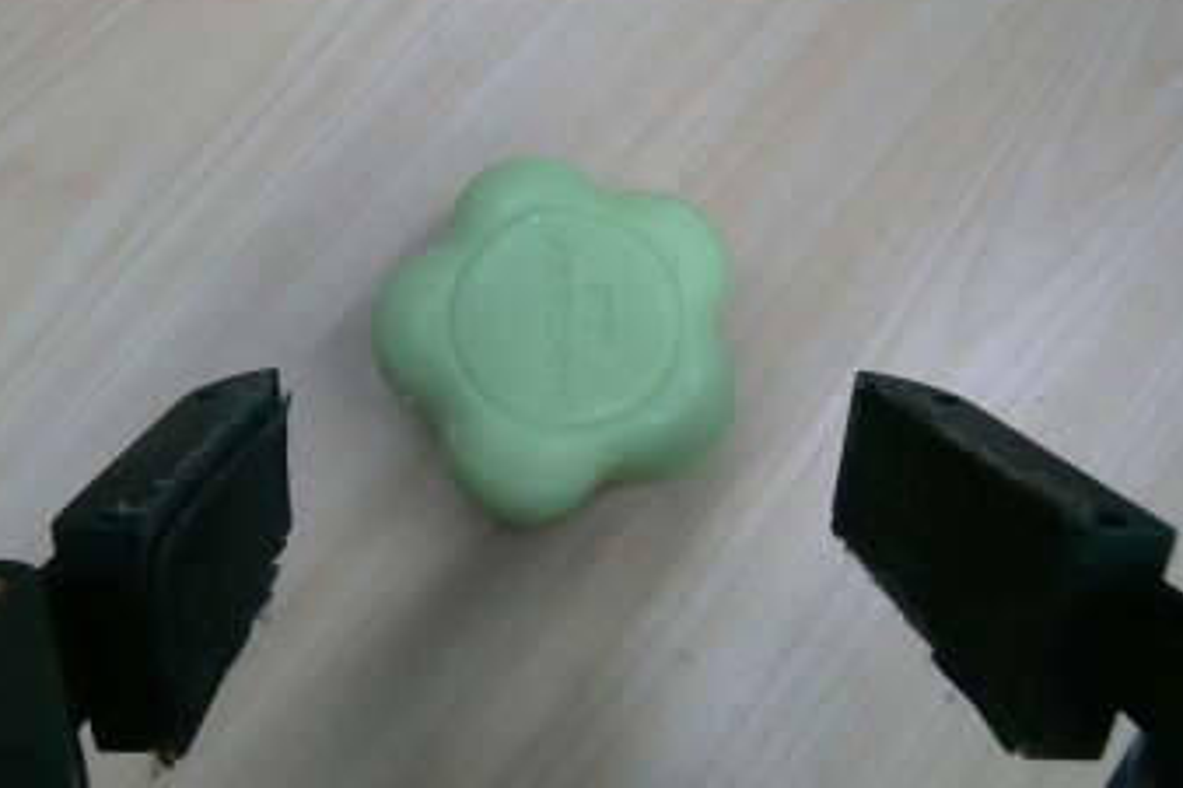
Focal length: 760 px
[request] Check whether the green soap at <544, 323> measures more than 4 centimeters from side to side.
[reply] yep
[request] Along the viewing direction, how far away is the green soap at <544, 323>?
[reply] approx. 13 centimeters
